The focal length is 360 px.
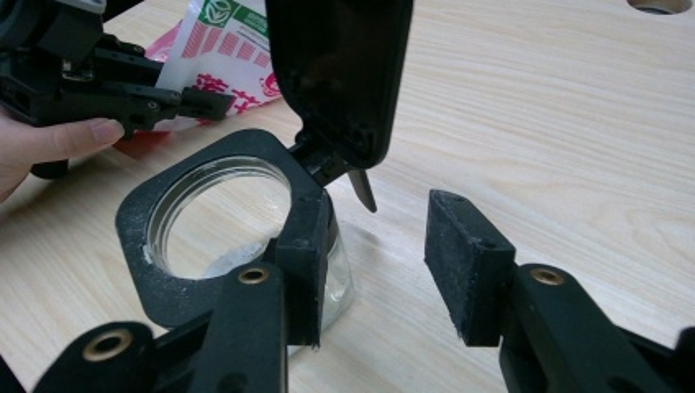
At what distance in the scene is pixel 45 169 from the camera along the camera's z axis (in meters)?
0.260

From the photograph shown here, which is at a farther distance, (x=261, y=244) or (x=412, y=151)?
(x=412, y=151)

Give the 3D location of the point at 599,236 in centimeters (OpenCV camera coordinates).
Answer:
(14.1, 2.3, 19.7)

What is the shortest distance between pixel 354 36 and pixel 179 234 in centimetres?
18.7

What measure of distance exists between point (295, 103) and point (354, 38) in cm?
5.5

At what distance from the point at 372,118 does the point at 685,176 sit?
222 millimetres

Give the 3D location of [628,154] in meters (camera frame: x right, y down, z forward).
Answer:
(0.182, -0.027, 0.228)

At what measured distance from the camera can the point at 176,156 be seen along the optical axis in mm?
281

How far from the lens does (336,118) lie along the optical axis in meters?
0.131

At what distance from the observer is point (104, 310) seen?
8.20 inches

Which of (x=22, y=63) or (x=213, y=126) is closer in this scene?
(x=22, y=63)

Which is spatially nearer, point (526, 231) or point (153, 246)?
point (153, 246)

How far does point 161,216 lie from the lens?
14.4cm

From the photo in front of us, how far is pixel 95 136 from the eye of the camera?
216mm

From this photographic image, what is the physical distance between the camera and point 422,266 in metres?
0.200

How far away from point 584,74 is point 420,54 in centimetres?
13.2

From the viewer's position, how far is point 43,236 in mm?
248
